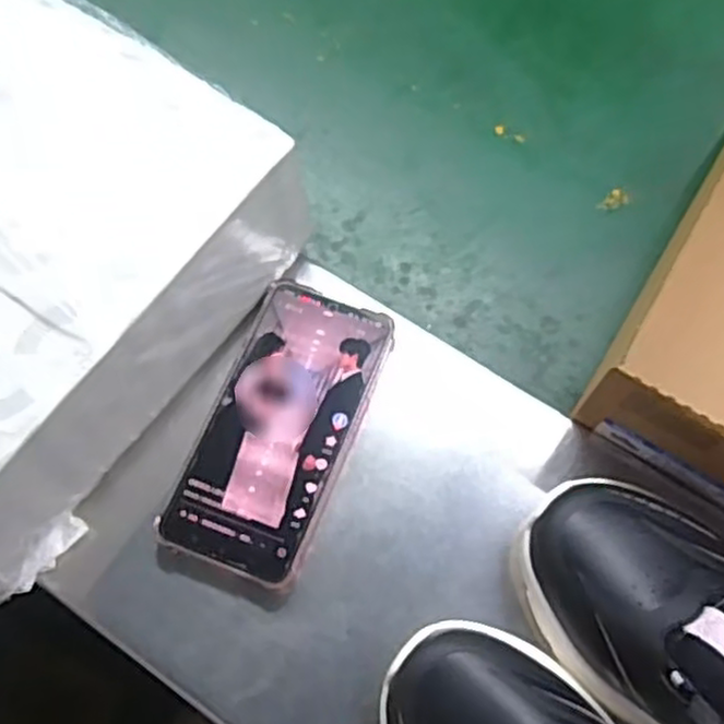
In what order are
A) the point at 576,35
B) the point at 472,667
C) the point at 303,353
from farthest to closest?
the point at 576,35
the point at 303,353
the point at 472,667

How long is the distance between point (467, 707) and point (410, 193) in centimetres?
32.5

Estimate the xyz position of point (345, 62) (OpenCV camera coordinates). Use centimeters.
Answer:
(-1.2, -21.9, 58.0)

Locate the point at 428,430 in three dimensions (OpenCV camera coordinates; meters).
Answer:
(0.038, 0.039, 0.450)

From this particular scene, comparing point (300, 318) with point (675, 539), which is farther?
point (300, 318)

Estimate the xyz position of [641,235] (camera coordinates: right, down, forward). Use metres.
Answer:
(0.187, -0.085, 0.520)

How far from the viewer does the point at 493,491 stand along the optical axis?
436 mm

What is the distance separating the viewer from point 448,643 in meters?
0.378

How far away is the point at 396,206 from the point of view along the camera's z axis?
0.535 m

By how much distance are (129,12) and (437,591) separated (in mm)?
466

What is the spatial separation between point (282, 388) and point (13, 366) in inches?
5.40

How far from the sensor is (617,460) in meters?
0.450

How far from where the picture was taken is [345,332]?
45.9 centimetres

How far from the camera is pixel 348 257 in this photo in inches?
20.66

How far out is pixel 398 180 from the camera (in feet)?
1.777

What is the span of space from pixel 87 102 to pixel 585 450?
0.333m

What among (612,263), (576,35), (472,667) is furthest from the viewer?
(576,35)

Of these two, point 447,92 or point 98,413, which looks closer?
point 98,413

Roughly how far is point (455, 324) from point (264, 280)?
124 mm

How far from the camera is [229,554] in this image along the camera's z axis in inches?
16.44

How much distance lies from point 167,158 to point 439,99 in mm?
228

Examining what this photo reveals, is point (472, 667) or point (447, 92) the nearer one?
point (472, 667)

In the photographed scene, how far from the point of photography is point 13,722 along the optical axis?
0.810m
